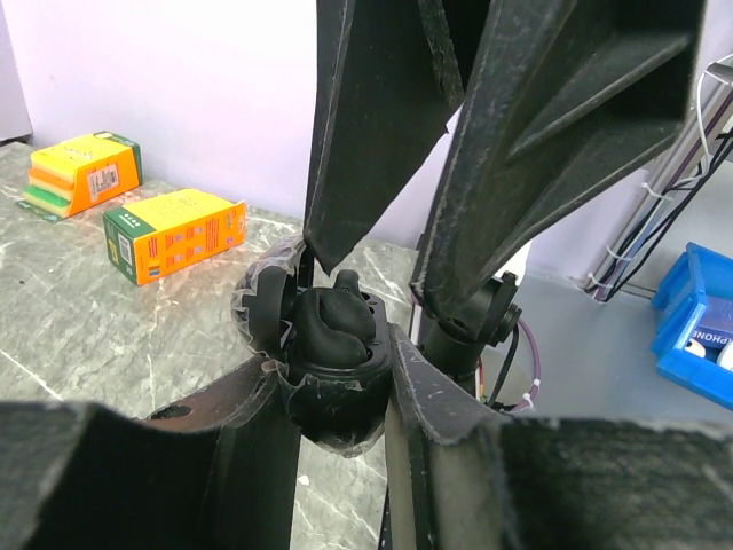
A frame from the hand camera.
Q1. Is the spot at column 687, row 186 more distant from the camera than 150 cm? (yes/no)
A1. No.

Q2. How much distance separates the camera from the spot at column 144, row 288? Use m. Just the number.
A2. 0.536

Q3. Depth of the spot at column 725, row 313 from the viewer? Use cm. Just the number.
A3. 65.7

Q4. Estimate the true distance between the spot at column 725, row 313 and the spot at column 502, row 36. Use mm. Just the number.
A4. 775

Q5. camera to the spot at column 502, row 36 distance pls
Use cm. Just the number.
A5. 8.0

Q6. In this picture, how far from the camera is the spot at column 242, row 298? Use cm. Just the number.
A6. 9.8

